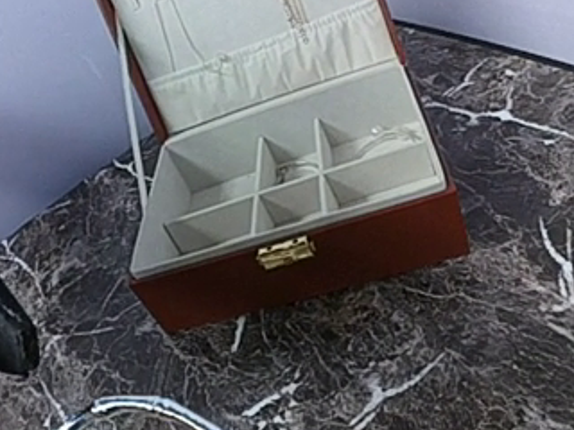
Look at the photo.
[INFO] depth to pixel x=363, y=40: 0.509 meters
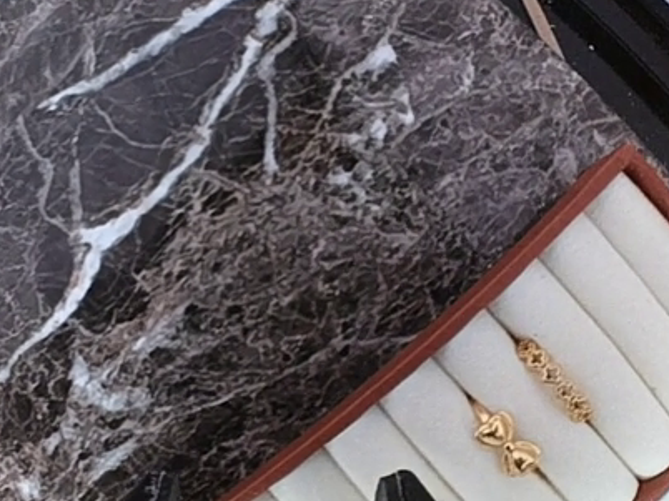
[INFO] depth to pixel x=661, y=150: 0.145 meters
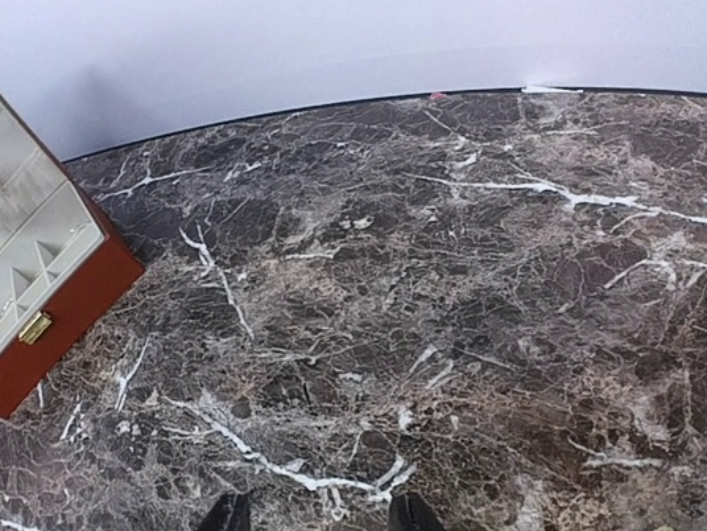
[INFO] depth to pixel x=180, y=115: 0.569 meters
